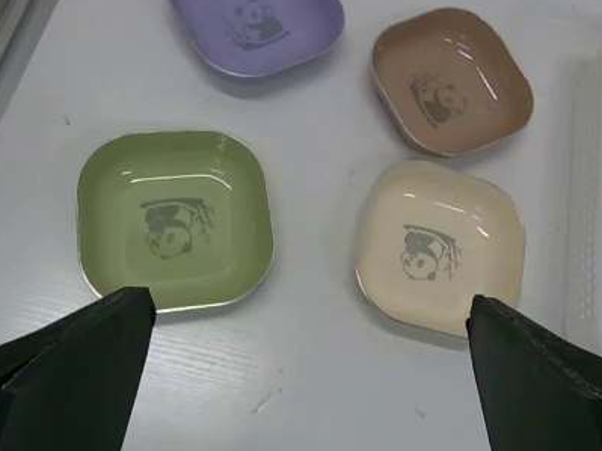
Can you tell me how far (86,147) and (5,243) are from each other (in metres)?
0.099

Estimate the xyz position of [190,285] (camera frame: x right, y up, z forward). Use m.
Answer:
(-0.086, -0.047, 0.467)

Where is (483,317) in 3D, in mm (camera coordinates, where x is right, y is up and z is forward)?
(42, -21, 133)

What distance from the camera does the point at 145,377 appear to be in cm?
44.5

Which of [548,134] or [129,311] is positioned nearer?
[129,311]

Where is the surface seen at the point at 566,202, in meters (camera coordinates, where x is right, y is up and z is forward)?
(0.255, 0.022, 0.556)

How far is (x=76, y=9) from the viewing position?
0.532 metres

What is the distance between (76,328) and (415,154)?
0.466 meters

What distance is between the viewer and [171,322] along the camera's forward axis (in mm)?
461

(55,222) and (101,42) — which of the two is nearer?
(55,222)

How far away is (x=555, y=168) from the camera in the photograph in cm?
56.7

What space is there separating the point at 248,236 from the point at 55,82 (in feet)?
0.681

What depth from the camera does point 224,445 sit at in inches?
17.31

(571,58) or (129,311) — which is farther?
(571,58)

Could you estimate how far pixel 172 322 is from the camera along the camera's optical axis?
46.1 cm

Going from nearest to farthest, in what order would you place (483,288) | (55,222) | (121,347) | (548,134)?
(121,347) → (55,222) → (483,288) → (548,134)

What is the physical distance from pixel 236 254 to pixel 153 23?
227 millimetres

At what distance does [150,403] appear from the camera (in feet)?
1.445

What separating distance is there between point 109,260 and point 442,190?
292 mm

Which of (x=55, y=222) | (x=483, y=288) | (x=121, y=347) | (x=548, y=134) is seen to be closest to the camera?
(x=121, y=347)

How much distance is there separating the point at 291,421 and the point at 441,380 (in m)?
0.128

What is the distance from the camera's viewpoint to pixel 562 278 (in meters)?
0.530

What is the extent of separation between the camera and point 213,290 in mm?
468
